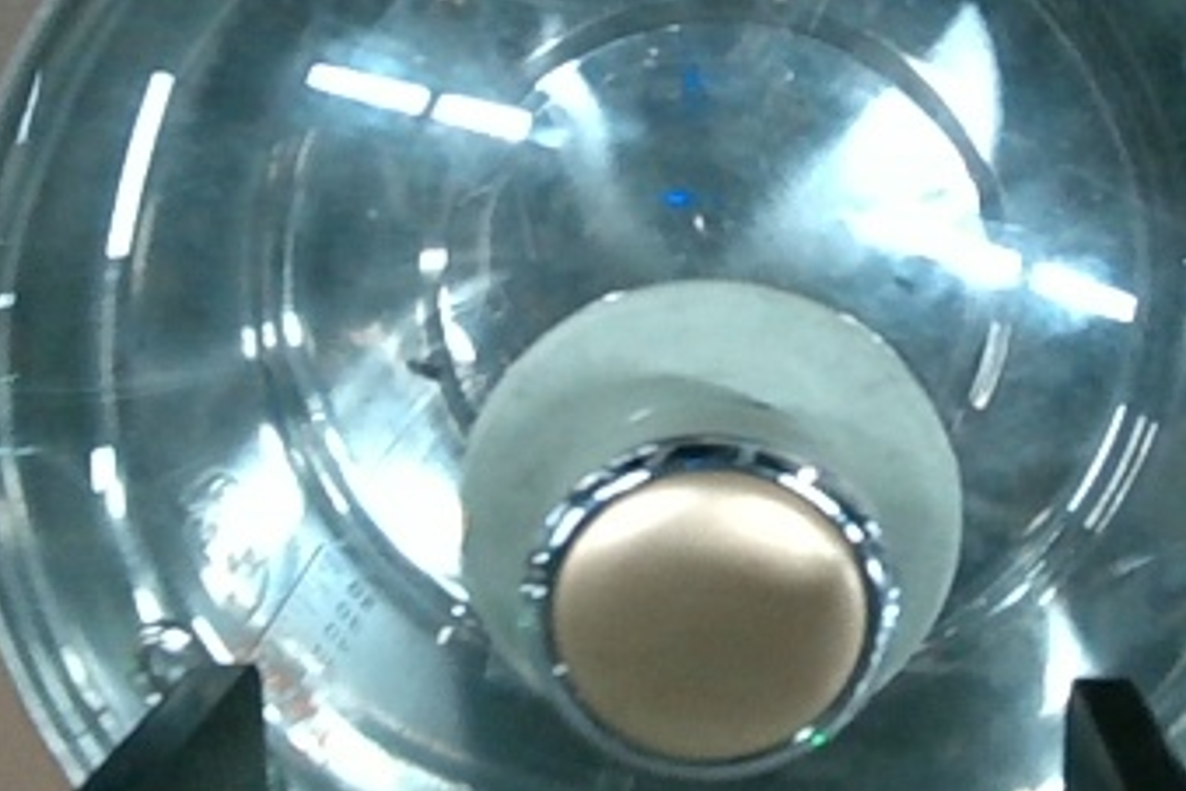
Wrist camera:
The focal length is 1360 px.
How wide does the hand have to open to take the tan knob near x=701, y=600?
1.4 inches.
What distance separates the tan knob near x=701, y=600 from the camera?
6.0 inches.
